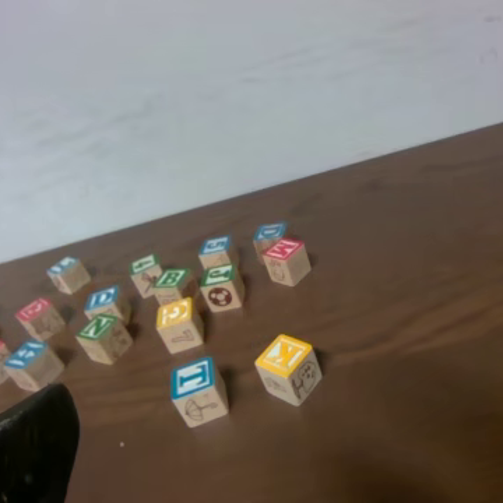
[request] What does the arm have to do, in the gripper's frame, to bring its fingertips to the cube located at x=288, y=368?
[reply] 0.3 centimeters to the left / 11.9 centimeters down / 16.1 centimeters forward
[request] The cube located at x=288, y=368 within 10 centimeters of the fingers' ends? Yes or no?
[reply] no
